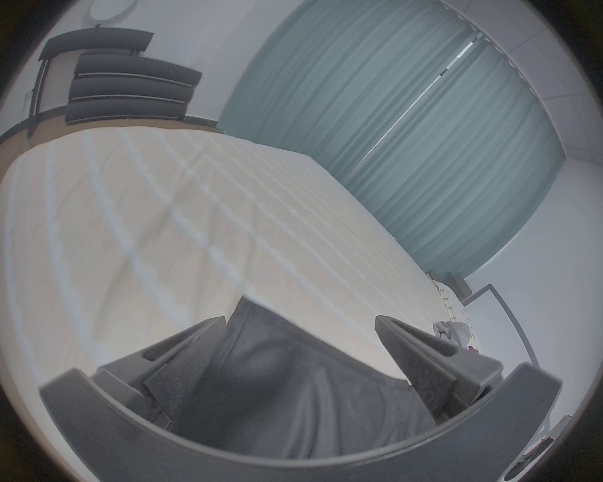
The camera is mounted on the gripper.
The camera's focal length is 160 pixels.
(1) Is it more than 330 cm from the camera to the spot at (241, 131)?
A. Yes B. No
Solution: B
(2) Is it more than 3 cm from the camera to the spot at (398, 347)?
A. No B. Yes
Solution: B
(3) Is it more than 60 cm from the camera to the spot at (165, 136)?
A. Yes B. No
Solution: B
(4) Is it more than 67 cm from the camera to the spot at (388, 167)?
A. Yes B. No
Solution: A
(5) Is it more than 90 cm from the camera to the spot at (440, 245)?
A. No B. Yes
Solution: B
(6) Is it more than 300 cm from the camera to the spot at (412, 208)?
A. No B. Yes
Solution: A
